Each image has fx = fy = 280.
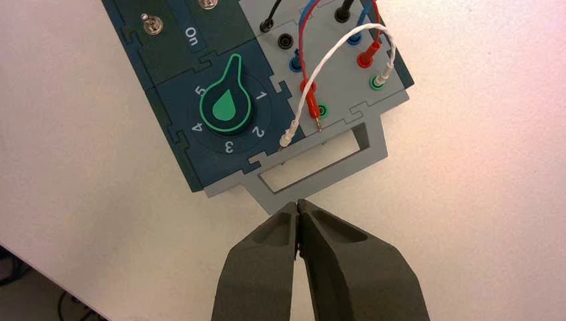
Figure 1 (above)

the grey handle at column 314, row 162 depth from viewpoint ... 13 inches
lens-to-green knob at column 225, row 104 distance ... 9 inches
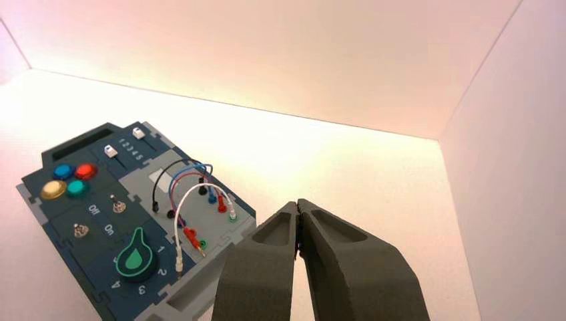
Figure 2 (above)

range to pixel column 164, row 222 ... 16 inches
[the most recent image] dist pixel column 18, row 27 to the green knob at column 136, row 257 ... 30 inches
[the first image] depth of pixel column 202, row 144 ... 10 inches
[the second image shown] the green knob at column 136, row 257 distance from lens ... 13 inches
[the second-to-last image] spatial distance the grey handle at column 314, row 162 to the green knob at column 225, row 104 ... 6 inches
